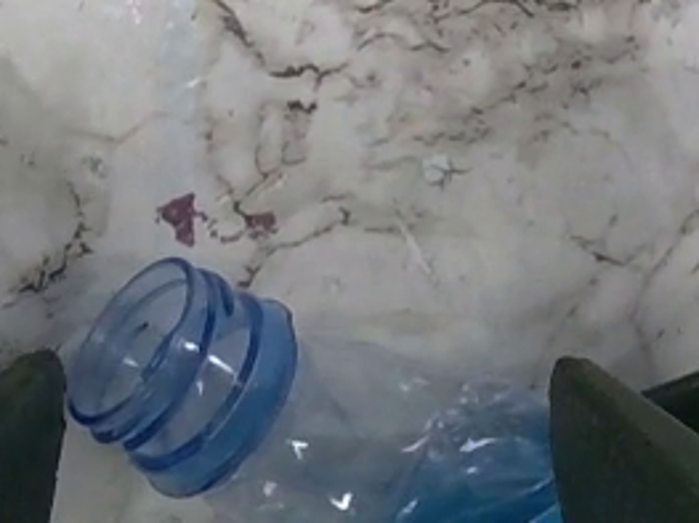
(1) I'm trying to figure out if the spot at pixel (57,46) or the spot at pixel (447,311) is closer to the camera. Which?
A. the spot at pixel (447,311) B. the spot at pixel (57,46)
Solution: B
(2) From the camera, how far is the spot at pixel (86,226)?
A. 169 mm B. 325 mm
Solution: A
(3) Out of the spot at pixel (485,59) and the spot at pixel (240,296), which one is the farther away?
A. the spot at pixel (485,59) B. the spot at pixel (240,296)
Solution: A
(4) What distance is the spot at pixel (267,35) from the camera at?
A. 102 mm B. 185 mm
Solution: B
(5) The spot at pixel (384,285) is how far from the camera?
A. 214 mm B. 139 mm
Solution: A
